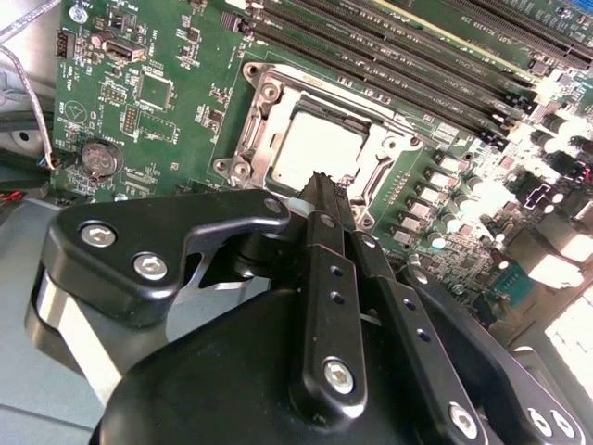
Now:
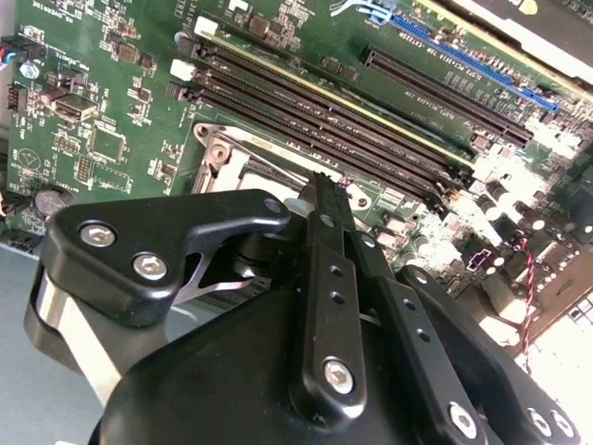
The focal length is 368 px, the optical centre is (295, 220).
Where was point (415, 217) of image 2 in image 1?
[468, 156]
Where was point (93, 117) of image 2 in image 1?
[141, 61]
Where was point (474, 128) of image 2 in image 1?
[533, 53]
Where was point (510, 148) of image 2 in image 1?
[571, 74]
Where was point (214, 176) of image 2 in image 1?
[264, 118]
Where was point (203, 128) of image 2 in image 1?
[252, 68]
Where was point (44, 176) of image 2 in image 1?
[90, 130]
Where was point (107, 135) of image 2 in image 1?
[155, 81]
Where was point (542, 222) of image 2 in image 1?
out of view
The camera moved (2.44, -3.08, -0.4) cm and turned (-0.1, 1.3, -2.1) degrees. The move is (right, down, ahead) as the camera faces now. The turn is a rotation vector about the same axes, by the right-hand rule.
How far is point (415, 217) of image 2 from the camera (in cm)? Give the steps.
Same point in image 1: (468, 156)
Lens distortion: small
With the camera's turn undone = (468, 156) rotated by (0.1, -1.3, 2.1) degrees = (460, 162)
Parallax in y = 162 − 217 = -55 px
Pixels from centre = 162 − 220 = -58 px
Depth = (focal length × move down − pixels from centre × move ahead) ÷ parallax = (368 × (-3.08) − (-58) × (-0.4)) ÷ (-55) = (-1133.44 − 23.2) ÷ (-55) = -1156.64 ÷ (-55) = 21.0 cm
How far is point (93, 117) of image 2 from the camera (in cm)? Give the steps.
Same point in image 1: (141, 61)
Lens distortion: small
With the camera's turn undone = (141, 61) rotated by (0.1, -1.3, 2.1) degrees = (137, 53)
Parallax in y = 53 − 117 = -64 px
Pixels from centre = 53 − 220 = -167 px
Depth = (focal length × move down − pixels from centre × move ahead) ÷ parallax = (368 × (-3.08) − (-167) × (-0.4)) ÷ (-64) = (-1133.44 − 66.8) ÷ (-64) = -1200.24 ÷ (-64) = 18.8 cm
